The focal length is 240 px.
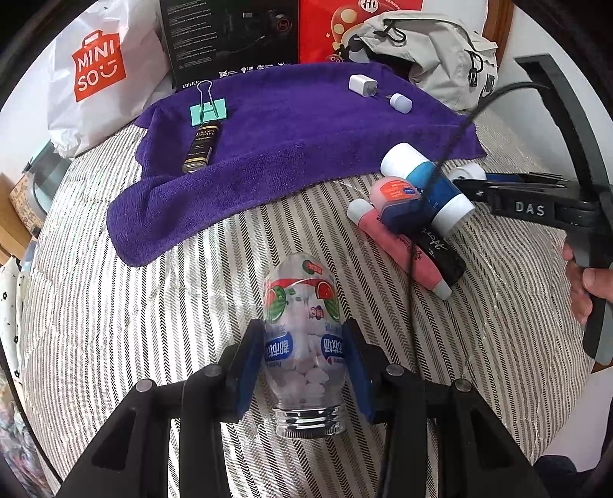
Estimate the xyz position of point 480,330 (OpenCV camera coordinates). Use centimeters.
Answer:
(11.9, 4.3, 12.1)

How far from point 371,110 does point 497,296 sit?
0.795ft

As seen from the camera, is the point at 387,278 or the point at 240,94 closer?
the point at 387,278

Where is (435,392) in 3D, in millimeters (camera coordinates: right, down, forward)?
(47, 45, 65)

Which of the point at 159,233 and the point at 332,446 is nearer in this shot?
the point at 332,446

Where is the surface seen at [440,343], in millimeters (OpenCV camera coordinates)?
(83, 47, 119)

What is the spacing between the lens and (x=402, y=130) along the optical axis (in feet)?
0.520

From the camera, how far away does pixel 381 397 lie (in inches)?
2.58

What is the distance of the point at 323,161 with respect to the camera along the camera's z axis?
0.154m

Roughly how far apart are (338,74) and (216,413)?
0.395 metres

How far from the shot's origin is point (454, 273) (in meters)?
0.130

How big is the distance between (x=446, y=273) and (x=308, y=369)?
0.350 feet

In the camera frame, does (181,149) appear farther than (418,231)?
Yes

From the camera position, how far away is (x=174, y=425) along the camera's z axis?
0.096 m

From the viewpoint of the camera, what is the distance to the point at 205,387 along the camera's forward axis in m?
0.066

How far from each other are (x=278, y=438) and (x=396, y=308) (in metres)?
0.098

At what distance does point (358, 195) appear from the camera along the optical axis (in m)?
0.170

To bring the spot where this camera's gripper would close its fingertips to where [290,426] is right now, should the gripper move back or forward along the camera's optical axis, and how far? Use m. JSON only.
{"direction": "back", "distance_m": 0.049}

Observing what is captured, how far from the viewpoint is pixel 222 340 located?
0.399ft

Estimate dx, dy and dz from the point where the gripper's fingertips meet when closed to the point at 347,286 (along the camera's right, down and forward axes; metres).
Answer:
(0.027, -0.022, 0.006)

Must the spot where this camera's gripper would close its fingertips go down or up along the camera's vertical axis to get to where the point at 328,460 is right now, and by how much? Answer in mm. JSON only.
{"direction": "down", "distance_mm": 67}

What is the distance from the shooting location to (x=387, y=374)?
72 millimetres

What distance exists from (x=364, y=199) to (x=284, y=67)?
0.796 ft

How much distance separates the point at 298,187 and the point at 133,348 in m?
0.159

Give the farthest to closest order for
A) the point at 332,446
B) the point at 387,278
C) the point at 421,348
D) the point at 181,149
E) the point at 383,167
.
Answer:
the point at 181,149
the point at 383,167
the point at 387,278
the point at 421,348
the point at 332,446

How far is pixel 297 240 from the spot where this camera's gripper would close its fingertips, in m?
0.055

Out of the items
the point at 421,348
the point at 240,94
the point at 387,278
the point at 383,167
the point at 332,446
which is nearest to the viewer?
the point at 332,446
